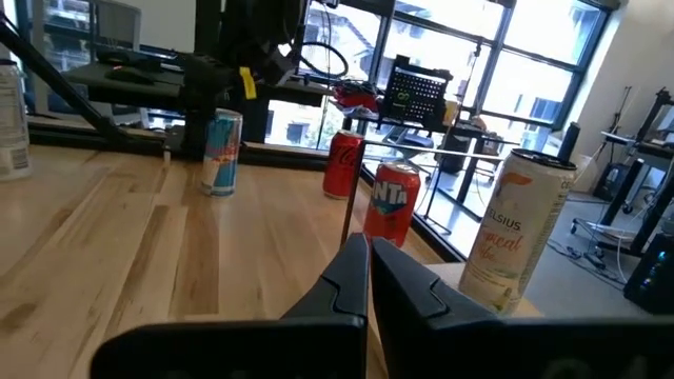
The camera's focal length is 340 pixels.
Question: If someone pokes the left side of the silver-and-blue can located at 223,130 from the camera's perspective, does it slide closer or farther with respect to the tall white can located at 15,159?
a. farther
b. closer
Answer: a

Question: Which direction, right or left, would the silver-and-blue can located at 223,130 need to go to end up on the other side of the tall white can located at 15,159 as seen by the camera?
a. right
b. left
Answer: b

